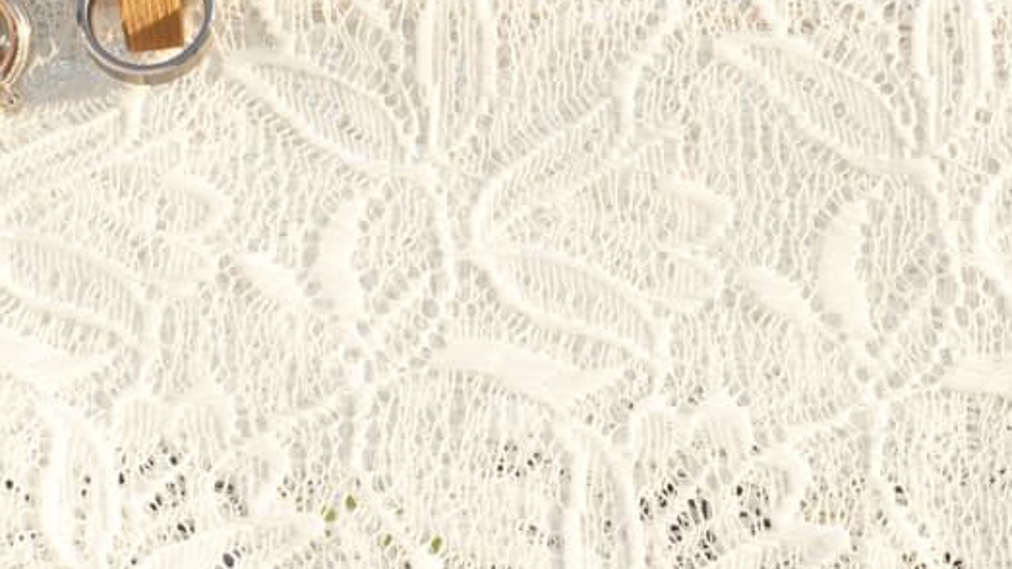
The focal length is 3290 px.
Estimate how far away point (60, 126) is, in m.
0.52
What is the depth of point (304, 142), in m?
0.53
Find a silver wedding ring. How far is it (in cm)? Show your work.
Pixel: (165, 62)
Opposite edges: (80, 35), (211, 22)
Apparent size = √((211 - 80)² + (35 - 22)²) = 132 px
Physical size ≈ 2.1 cm
Distance = focal length × physical size / apparent size = 3290 × 2.1 / 132 = 52.3 cm
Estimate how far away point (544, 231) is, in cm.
52.2
